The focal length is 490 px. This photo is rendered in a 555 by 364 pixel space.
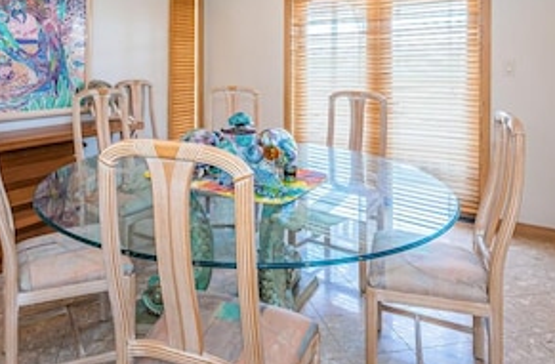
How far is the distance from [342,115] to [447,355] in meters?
2.50

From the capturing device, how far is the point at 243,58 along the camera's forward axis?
470 cm

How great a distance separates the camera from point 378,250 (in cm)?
159

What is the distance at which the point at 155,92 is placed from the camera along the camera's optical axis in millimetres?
4391

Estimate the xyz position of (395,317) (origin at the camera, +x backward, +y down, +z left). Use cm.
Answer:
(-270, 68, -59)

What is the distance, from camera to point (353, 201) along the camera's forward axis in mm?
2093

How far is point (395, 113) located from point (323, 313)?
2189 mm

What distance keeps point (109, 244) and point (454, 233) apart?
10.7 ft

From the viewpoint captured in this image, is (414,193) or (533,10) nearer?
(414,193)

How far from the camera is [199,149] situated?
1.07 metres

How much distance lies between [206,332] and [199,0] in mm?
4082

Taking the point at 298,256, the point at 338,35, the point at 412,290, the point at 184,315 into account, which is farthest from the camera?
the point at 338,35

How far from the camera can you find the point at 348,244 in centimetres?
166

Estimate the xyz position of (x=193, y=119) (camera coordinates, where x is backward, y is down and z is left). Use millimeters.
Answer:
(-4934, -672, 886)

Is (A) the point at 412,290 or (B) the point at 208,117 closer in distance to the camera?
(A) the point at 412,290

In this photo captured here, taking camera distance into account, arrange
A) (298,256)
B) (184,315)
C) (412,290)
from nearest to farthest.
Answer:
1. (184,315)
2. (298,256)
3. (412,290)

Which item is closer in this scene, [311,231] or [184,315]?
[184,315]

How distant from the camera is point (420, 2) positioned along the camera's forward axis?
3.99m

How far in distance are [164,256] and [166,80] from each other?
3.57m

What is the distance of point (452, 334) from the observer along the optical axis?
8.29 ft

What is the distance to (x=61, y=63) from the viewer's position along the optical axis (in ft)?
11.3

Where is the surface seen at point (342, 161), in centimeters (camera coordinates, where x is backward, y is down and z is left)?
(-286, -14, -36)

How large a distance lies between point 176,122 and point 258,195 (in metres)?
2.89
